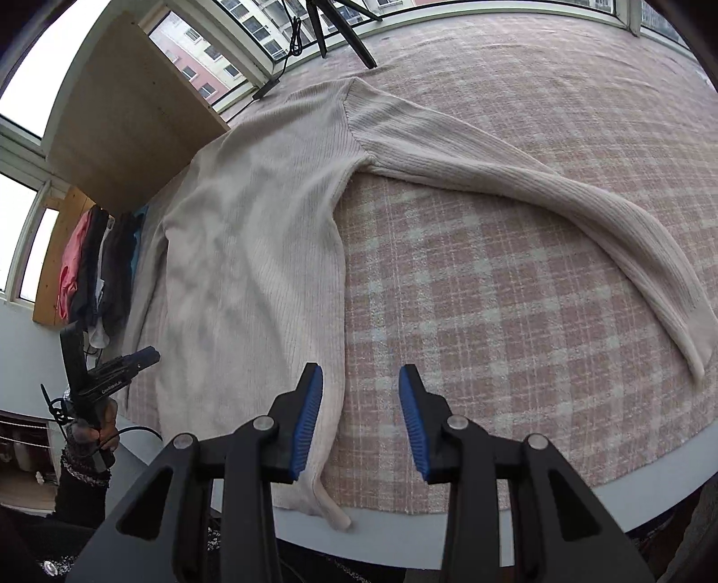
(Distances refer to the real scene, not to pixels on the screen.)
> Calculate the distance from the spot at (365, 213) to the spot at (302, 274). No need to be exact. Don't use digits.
Eight centimetres.
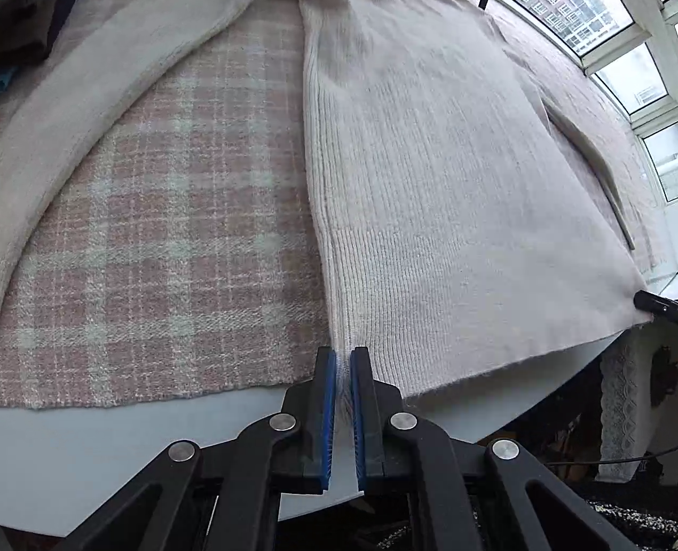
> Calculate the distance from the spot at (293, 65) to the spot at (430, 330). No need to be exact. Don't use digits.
Nineteen centimetres.
